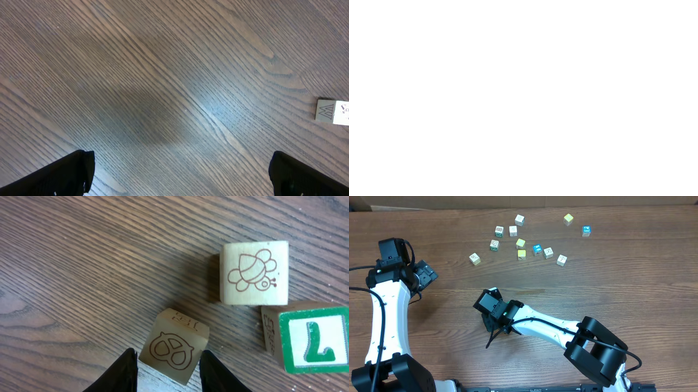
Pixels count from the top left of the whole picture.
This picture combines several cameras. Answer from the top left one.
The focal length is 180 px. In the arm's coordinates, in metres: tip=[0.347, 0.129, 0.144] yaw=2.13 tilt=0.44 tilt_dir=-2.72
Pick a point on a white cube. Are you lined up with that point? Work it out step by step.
White cube: pixel (332, 111)
Where the gripper would land: (167, 121)
Error right in the image: about 0.215 m
Error up in the image: about 0.015 m
Image right, in the arm's axes = (cos(yaw), sin(yaw)) = (cos(2.13), sin(2.13)) = (-0.531, 0.848)
Image up, in the arm's axes = (-sin(yaw), cos(yaw)) = (-0.848, -0.531)
Move = error right * image right + error up * image up = 0.215 * (-0.531, 0.848) + 0.015 * (-0.848, -0.531) = (-0.127, 0.174) m
New position = tip + move = (0.347, 0.129) + (-0.127, 0.174) = (0.220, 0.303) m
Distance to move = sqrt((-0.127)^2 + 0.174^2) = 0.215 m
Lined up (within 0.02 m)? 0.215 >= 0.02, so no
